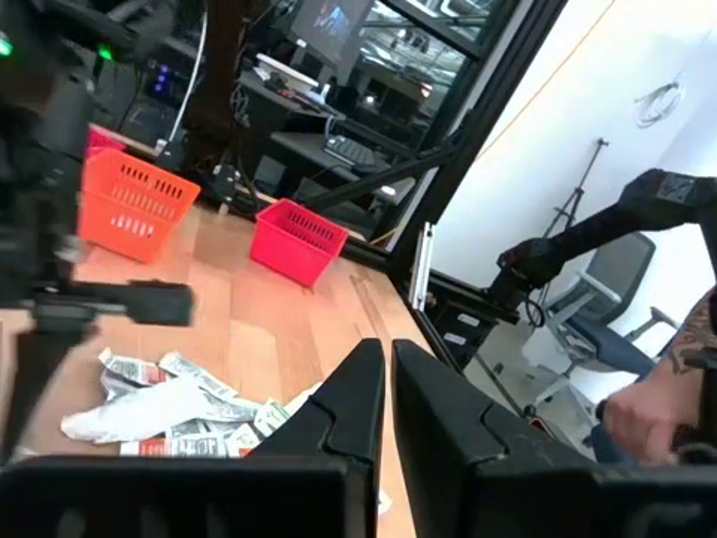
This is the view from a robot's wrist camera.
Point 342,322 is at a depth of 591 mm.
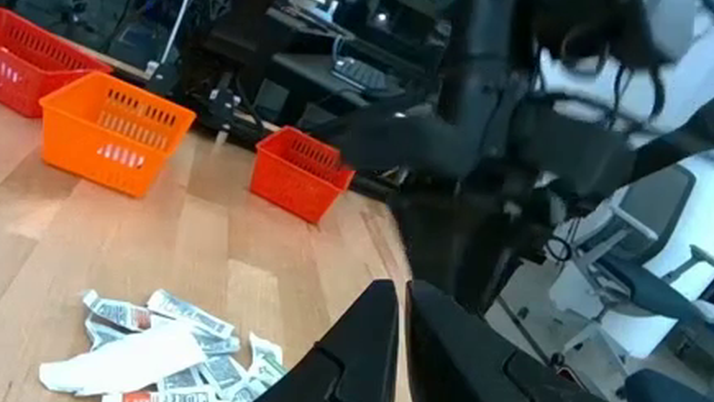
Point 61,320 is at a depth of 314 mm.
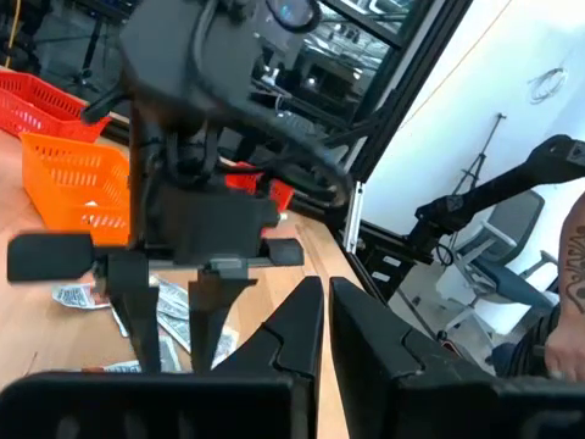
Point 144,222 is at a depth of 227 mm.
